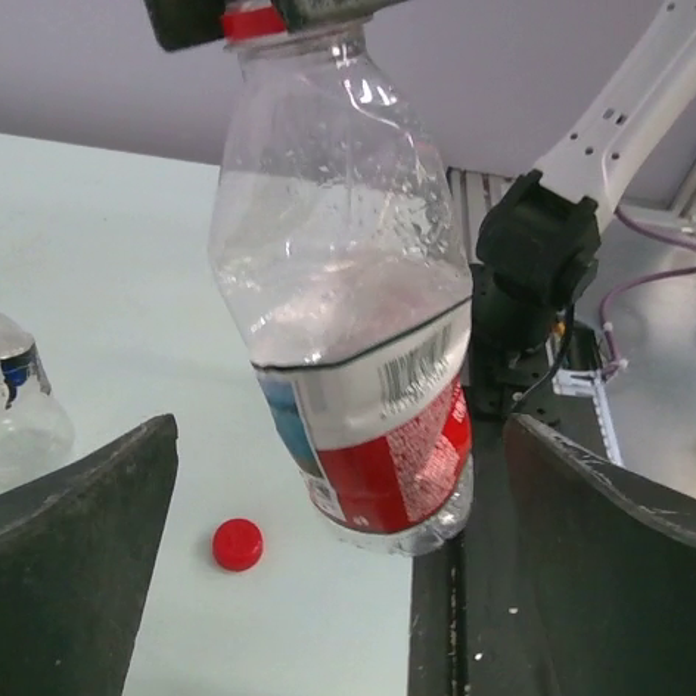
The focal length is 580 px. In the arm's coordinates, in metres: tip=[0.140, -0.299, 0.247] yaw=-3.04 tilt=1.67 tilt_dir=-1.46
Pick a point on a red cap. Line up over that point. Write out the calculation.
Red cap: at (239, 538)
Going straight down, the gripper lands at: (340, 426)
Offset right in the picture ≈ -0.046 m
Offset up in the picture ≈ 0.085 m, ignoring height (the point only appears below the landing spot because of the viewpoint)
Picture right, in the arm's axes = (cos(yaw), sin(yaw)) = (cos(-3.04), sin(-3.04)) = (-0.995, -0.101)
Picture up, in the arm's axes = (-sin(yaw), cos(yaw)) = (0.101, -0.995)
Move = offset right × picture right + offset up × picture up = -0.046 × (-0.995, -0.101) + 0.085 × (0.101, -0.995) = (0.054, -0.080) m
New position = tip + move = (0.140, -0.299) + (0.054, -0.080) = (0.194, -0.379) m
Distance to move = √(0.054² + (-0.080)²) = 0.097 m
Lined up before moving (within 0.02 m)? 0.097 ≥ 0.02, so no
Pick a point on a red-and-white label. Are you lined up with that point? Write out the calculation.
Red-and-white label: at (373, 428)
Going straight down, the gripper lands at: (340, 426)
Offset right in the picture ≈ 0.009 m
Offset up in the picture ≈ -0.002 m
Picture right, in the arm's axes = (cos(yaw), sin(yaw)) = (cos(-3.04), sin(-3.04)) = (-0.995, -0.101)
Picture up, in the arm's axes = (-sin(yaw), cos(yaw)) = (0.101, -0.995)
Move = offset right × picture right + offset up × picture up = 0.009 × (-0.995, -0.101) + (-0.002) × (0.101, -0.995) = (-0.009, 0.001) m
New position = tip + move = (0.140, -0.299) + (-0.009, 0.001) = (0.131, -0.298) m
Distance to move = √((-0.009)² + 0.001²) = 0.009 m
Lined up (within 0.02 m)? 0.009 < 0.02, so yes
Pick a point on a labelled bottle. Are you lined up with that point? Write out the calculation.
Labelled bottle: at (3, 423)
Going straight down, the gripper lands at: (340, 426)
Offset right in the picture ≈ -0.181 m
Offset up in the picture ≈ 0.112 m
Picture right, in the arm's axes = (cos(yaw), sin(yaw)) = (cos(-3.04), sin(-3.04)) = (-0.995, -0.101)
Picture up, in the arm's axes = (-sin(yaw), cos(yaw)) = (0.101, -0.995)
Move = offset right × picture right + offset up × picture up = -0.181 × (-0.995, -0.101) + 0.112 × (0.101, -0.995) = (0.191, -0.093) m
New position = tip + move = (0.140, -0.299) + (0.191, -0.093) = (0.331, -0.392) m
Distance to move = √(0.191² + (-0.093)²) = 0.212 m
Lined up (within 0.02 m)? 0.212 ≥ 0.02, so no
